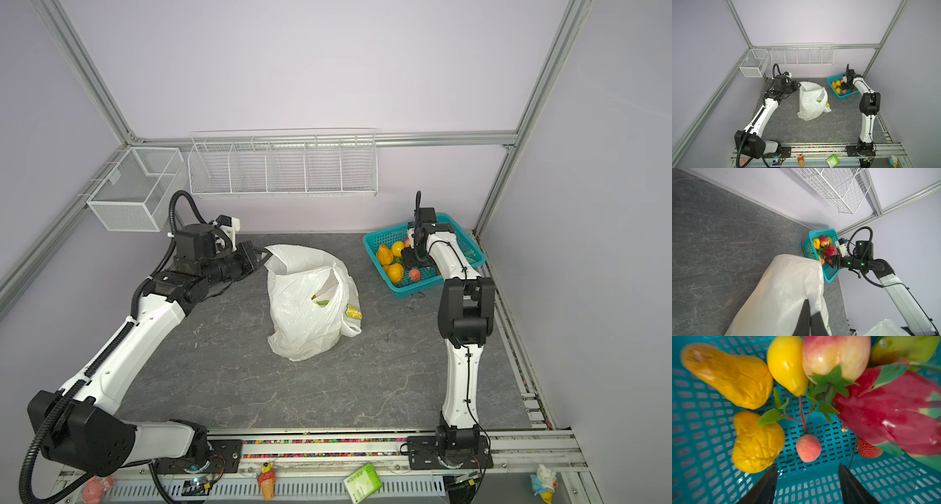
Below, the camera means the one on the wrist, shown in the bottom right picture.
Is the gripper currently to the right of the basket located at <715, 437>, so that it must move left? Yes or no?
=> Yes
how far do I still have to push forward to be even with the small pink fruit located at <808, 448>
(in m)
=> 0.038 m
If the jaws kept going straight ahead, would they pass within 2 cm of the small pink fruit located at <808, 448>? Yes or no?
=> Yes
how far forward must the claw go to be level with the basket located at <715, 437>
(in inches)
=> 1.3 in
